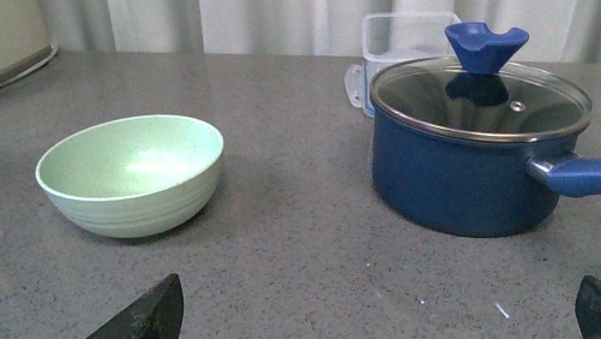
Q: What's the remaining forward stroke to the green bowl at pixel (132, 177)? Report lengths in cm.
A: About 28.9 centimeters.
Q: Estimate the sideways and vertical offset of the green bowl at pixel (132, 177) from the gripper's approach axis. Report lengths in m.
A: Left by 0.185 meters, then down by 0.139 meters.
